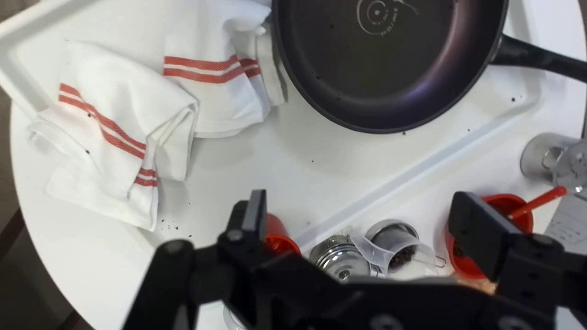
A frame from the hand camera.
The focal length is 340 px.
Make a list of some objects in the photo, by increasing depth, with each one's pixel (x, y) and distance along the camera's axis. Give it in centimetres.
1. white towel with red stripes: [219, 52], 37.4 cm
2. white towel with red stripes: [117, 126], 38.3 cm
3. black frying pan: [373, 66], 47.7 cm
4. white tray: [317, 173], 51.3 cm
5. metal coffee filter: [337, 256], 51.8 cm
6. red plastic spoon: [557, 192], 52.6 cm
7. metal coffee filter: [554, 159], 55.1 cm
8. clear plastic scoop: [422, 264], 55.2 cm
9. red cup: [505, 204], 56.7 cm

